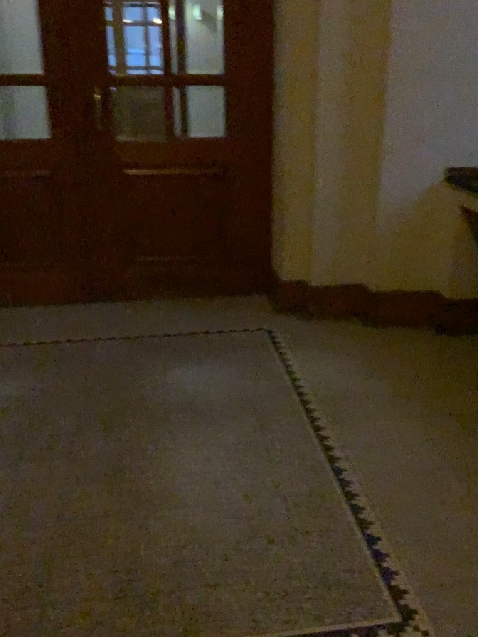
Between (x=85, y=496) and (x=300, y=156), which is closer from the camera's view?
(x=85, y=496)

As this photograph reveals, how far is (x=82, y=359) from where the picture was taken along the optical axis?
365 centimetres

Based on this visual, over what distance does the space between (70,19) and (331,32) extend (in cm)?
154

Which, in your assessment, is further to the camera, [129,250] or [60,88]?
[129,250]

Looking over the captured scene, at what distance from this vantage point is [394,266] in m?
4.00

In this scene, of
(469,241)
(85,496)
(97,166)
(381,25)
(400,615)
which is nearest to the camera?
(400,615)

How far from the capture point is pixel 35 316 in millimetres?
4325

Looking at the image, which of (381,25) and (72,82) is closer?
(381,25)

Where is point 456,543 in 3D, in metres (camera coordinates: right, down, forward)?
(0.73, 0.75, 2.23)

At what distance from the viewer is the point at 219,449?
9.15 ft

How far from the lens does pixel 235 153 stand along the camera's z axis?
4334 mm

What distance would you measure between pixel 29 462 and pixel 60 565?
2.15ft

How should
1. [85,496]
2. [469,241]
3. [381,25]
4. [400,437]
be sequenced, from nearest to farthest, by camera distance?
[85,496] < [400,437] < [381,25] < [469,241]

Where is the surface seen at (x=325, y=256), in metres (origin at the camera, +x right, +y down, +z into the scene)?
(0.54, -0.38, 4.12)

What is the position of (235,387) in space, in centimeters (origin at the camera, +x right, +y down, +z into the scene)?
(-2, 34, 331)

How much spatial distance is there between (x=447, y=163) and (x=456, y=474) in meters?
1.93

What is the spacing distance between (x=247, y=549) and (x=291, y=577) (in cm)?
19

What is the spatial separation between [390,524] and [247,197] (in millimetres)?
2653

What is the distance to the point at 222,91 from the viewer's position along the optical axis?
13.7 ft

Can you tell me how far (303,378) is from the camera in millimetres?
3407

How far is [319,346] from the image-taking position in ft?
12.4

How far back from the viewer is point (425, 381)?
3.36 metres

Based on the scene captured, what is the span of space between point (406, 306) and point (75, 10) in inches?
104
